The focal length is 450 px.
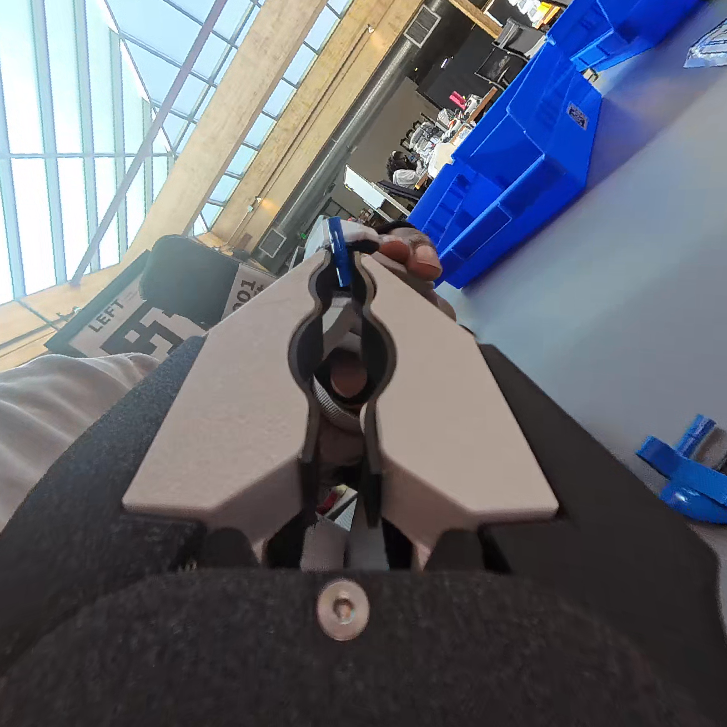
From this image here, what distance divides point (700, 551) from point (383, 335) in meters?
0.111

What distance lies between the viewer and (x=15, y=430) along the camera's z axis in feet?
1.016

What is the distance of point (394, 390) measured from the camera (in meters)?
0.085

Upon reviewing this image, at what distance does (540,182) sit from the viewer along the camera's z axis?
0.395 meters

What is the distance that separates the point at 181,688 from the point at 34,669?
0.050 feet

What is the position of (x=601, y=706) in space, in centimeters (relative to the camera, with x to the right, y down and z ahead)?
(2.2, 3.2, 5.0)

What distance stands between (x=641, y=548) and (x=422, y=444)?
1.23 inches

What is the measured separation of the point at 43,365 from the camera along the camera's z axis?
1.258ft

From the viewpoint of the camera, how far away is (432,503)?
0.234 ft

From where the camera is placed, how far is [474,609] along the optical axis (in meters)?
0.055

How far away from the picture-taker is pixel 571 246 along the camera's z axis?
0.346m

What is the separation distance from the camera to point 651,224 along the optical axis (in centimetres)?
26.6

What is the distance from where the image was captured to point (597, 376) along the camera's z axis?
8.94 inches

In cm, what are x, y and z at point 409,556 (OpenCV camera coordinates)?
(2.2, 9.3, 24.4)

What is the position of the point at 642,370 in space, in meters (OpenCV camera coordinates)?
(0.121, 0.000, 0.203)
